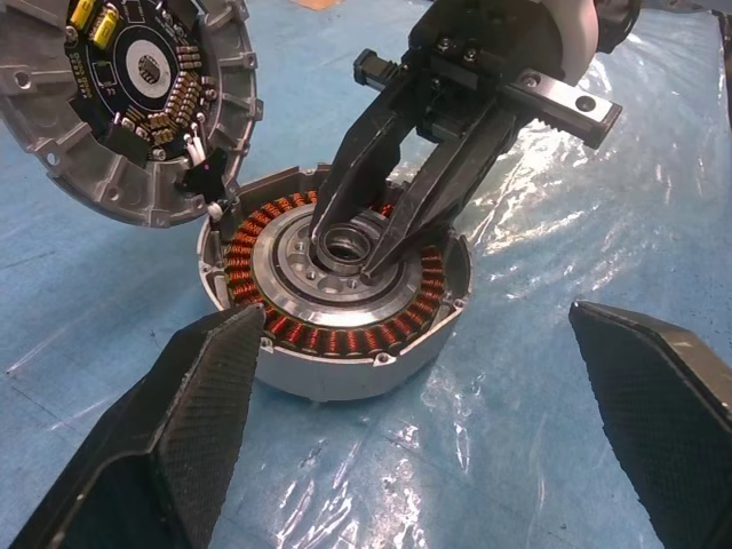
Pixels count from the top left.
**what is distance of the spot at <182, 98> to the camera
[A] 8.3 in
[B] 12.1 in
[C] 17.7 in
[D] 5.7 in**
D

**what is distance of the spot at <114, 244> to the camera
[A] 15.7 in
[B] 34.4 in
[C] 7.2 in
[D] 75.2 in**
C

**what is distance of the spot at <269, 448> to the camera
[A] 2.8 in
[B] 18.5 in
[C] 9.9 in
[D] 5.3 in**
D

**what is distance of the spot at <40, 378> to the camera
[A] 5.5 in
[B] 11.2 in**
A

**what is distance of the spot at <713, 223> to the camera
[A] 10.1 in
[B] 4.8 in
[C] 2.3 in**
A

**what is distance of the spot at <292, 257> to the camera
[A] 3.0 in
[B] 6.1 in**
B

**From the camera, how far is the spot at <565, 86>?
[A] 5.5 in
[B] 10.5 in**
A

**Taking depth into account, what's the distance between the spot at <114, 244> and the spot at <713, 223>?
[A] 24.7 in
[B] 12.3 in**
B

